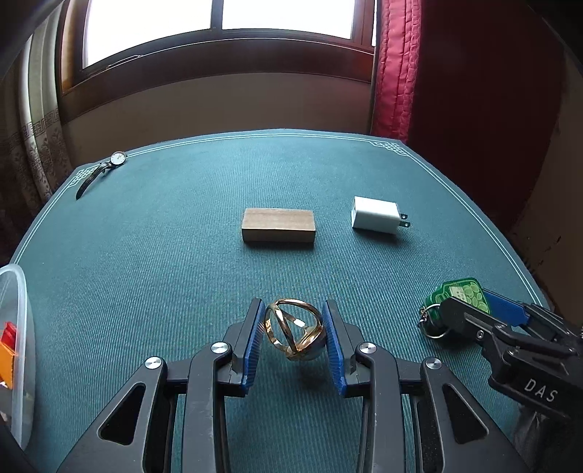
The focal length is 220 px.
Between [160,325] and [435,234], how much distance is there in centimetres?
27.0

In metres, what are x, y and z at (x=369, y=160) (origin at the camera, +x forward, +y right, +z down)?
(0.330, 0.127, -0.139)

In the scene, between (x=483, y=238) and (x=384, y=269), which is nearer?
(x=384, y=269)

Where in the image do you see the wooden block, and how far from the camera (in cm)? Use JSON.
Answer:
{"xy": [277, 224], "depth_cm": 17.7}

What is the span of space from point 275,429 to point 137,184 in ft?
1.017

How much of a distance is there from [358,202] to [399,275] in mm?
75

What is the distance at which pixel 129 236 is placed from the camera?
6.91 inches

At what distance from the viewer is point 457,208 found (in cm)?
26.1

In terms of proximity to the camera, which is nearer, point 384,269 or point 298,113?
point 384,269

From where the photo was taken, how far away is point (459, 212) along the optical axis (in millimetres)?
254

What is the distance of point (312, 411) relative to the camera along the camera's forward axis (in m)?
0.096

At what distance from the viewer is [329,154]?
0.323 m

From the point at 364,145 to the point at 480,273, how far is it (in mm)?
311

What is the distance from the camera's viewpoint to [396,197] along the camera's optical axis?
255 millimetres

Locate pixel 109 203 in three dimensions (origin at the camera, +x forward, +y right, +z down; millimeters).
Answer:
(212, -231, -54)

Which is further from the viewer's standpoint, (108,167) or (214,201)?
(108,167)

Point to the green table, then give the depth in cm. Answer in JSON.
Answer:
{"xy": [163, 290], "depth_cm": 14.2}

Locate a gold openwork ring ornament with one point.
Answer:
(293, 334)

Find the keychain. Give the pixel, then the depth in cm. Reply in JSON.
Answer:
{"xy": [461, 293], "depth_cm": 12.8}

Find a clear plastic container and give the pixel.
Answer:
[14, 327]

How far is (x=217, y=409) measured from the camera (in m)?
0.048

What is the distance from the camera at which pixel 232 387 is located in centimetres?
6.2

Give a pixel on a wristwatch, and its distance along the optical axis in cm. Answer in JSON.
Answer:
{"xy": [109, 163], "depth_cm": 27.4}
